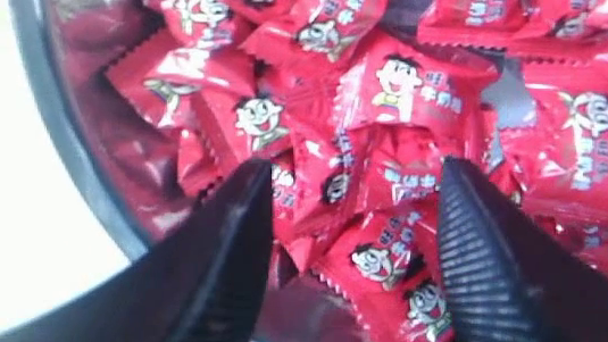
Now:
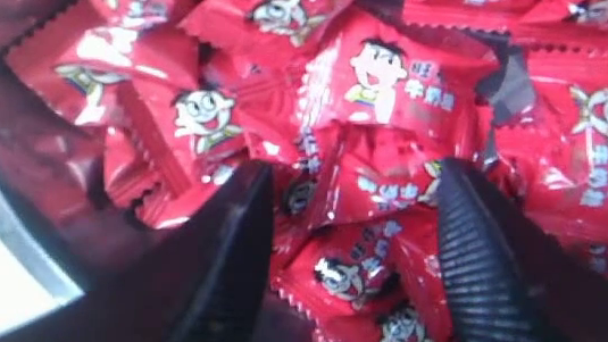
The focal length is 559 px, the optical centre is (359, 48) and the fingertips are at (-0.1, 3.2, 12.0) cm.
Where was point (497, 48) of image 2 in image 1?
[497, 62]
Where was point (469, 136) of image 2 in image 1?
[477, 136]
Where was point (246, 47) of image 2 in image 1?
[291, 63]
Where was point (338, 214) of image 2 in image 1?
[368, 202]
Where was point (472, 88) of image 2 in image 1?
[477, 95]
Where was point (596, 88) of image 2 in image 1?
[579, 91]
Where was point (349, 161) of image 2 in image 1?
[377, 156]
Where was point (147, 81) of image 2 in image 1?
[214, 91]
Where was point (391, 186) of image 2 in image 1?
[412, 176]
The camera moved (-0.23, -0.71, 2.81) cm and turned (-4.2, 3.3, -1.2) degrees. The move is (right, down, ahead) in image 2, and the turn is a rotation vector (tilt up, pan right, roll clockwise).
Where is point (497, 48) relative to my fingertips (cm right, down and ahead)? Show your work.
Same point in image 1: (497, 62)
Lens distortion: small
Without the rotation = (497, 62) rotated by (4.2, -3.3, 1.2) degrees = (463, 24)
Shift in x = 463 - 497 = -34 px
Pixels from centre = 463 - 359 = 104 px
Depth = (focal length * move right - pixels from centre * move ahead) / shift = (559 * (-0.23) - 104 * 2.81) / (-34) = (-128.57 - 292.24) / (-34) = -420.81 / (-34) = 12.4 cm
Right of the camera = (x - centre x) * depth / focal length = (497 - 359) * 12.4 / 559 = 3.1 cm
Down from the camera = (y - centre y) * depth / focal length = (48 - 48) * 12.4 / 559 = 0.0 cm
Offset = (right, down, depth) - fingertips = (3.1, 0.0, 12.4) - (-0.1, 3.2, 12.0) = (3.2, -3.2, 0.4) cm
If I closed now, would that point be between the fingertips? no
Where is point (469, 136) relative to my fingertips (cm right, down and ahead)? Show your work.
Same point in image 1: (477, 136)
Lens distortion: small
Without the rotation = (477, 136) rotated by (4.2, -3.3, 1.2) degrees = (441, 96)
Shift in y = 96 - 136 = -40 px
Pixels from centre = 96 - 48 = 48 px
Depth = (focal length * move down - pixels from centre * move ahead) / shift = (559 * (-0.71) - 48 * 2.81) / (-40) = (-396.89 - 134.88) / (-40) = -531.77 / (-40) = 13.3 cm
Right of the camera = (x - centre x) * depth / focal length = (469 - 359) * 13.3 / 559 = 2.6 cm
Down from the camera = (y - centre y) * depth / focal length = (136 - 48) * 13.3 / 559 = 2.1 cm
Offset = (right, down, depth) - fingertips = (2.6, 2.1, 13.3) - (-0.1, 3.2, 12.0) = (2.7, -1.1, 1.3) cm
If I closed now, would that point be between the fingertips? no
